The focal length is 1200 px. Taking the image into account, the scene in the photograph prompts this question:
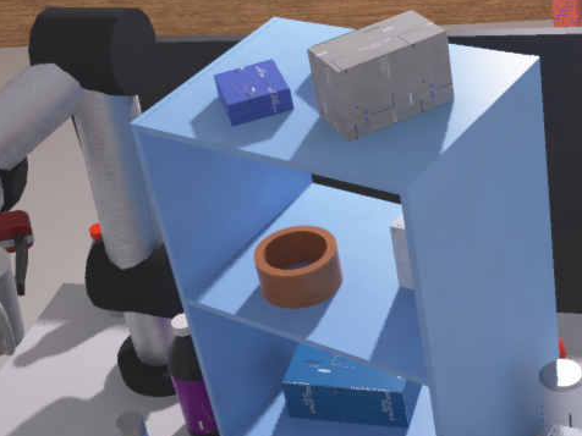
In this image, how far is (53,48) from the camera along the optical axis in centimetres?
145.4

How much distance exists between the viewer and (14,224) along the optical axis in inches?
55.27

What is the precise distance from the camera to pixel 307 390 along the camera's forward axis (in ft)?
5.083

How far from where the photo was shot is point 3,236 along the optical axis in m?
1.406

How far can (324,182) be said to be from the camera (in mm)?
1907

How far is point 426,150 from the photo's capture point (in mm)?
1158

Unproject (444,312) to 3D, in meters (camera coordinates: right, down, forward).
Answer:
(0.156, 0.096, 1.224)

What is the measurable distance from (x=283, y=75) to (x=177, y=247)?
0.785ft

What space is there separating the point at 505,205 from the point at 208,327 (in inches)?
16.41

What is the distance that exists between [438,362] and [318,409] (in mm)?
362

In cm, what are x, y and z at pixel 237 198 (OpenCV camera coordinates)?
(-6.5, -2.4, 147.9)

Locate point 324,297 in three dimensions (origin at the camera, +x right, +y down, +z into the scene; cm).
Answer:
(3.9, 9.2, 138.6)

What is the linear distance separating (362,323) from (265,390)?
1.054ft

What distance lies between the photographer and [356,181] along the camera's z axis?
1145 mm

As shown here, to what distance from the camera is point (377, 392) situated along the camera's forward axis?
4.967 ft

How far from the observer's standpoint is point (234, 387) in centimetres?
156.0
